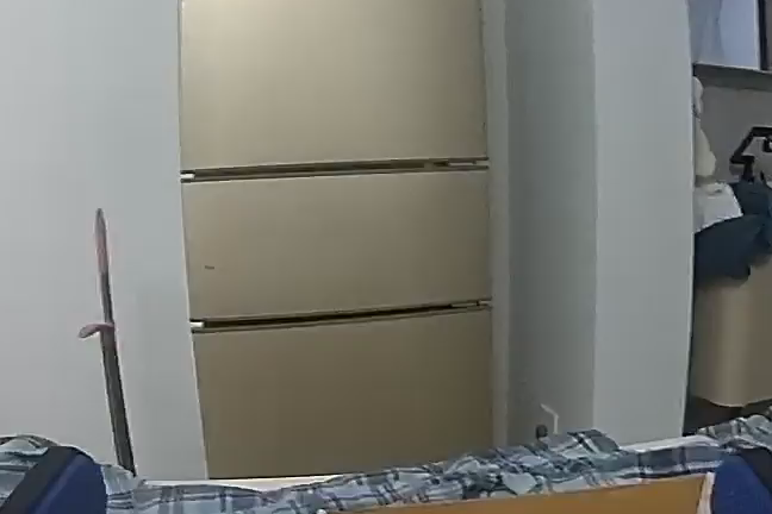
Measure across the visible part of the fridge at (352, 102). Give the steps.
Actual size ≈ 51.3 cm
Edges: (182, 109), (483, 98)
Size in the image = √((483 - 182)² + (109 - 98)²) = 301 px
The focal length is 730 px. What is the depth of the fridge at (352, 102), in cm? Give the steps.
Depth = focal length × actual size / size in the image = 730 × 51.3 / 301 = 124.4 cm
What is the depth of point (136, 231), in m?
1.607
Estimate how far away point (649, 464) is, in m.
0.494
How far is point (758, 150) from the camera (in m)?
1.860
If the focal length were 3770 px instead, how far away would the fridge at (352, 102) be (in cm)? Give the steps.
Depth = focal length × actual size / size in the image = 3770 × 51.3 / 301 = 642.5 cm
